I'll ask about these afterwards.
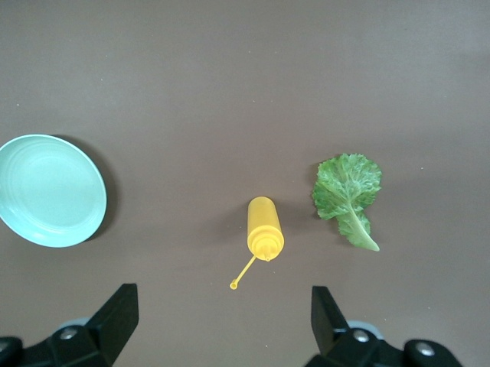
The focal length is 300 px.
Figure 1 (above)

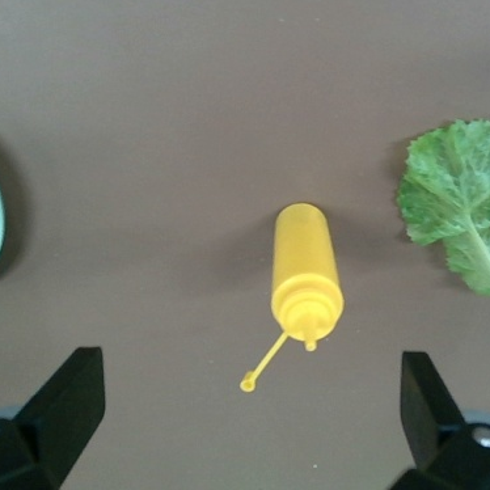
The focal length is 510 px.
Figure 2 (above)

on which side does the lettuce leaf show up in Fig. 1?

right

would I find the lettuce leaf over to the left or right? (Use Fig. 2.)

right

